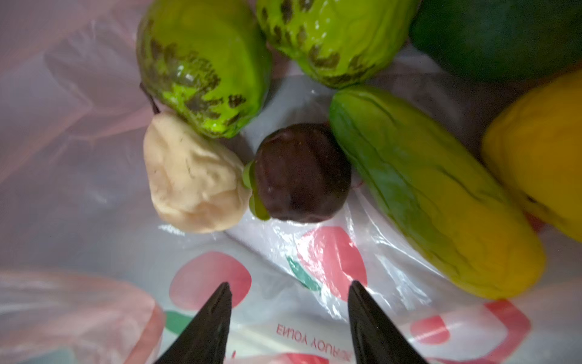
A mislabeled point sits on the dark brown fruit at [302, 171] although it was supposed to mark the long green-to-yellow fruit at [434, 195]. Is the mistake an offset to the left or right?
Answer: left
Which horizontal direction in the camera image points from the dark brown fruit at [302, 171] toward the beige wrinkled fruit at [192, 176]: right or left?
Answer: left
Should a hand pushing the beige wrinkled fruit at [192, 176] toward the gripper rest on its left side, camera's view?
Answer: yes
